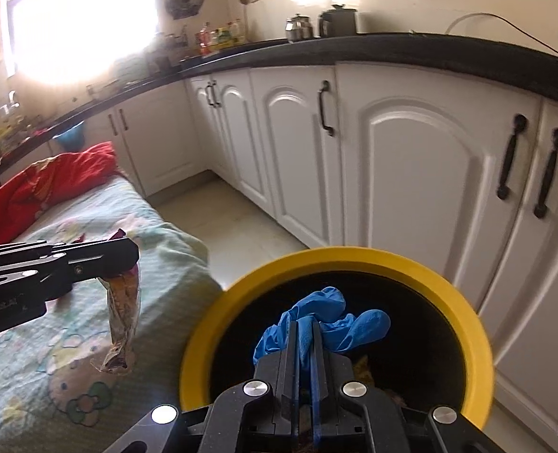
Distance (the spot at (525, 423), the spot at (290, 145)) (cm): 93
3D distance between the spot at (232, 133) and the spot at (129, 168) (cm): 72
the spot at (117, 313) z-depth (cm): 14
